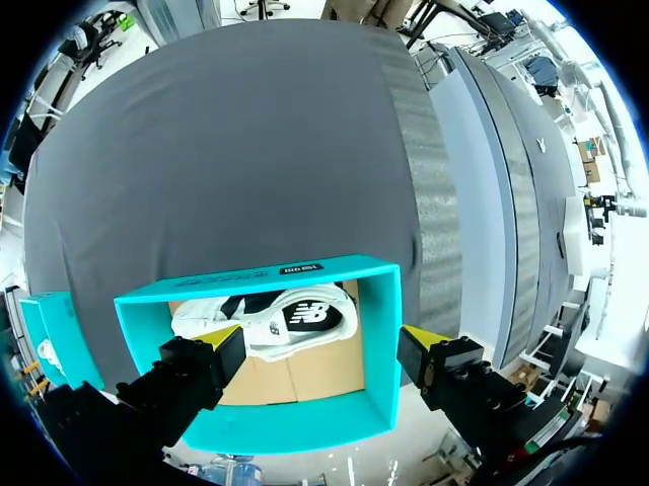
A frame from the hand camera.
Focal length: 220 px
range to the box at (x=390, y=334) (millimeters)	253
range to the point at (x=360, y=162) (millimeters)	362
range to the point at (x=339, y=402) (millimeters)	350
range to the point at (x=277, y=339) (millimeters)	259
range to the point at (x=460, y=132) (millimeters)	605
range to the point at (x=334, y=390) (millimeters)	368
closest between the point at (x=431, y=97) and the point at (x=403, y=308)	point at (x=403, y=308)
spatial distance the point at (x=339, y=402) to the box at (x=390, y=334) (millimeters)	228
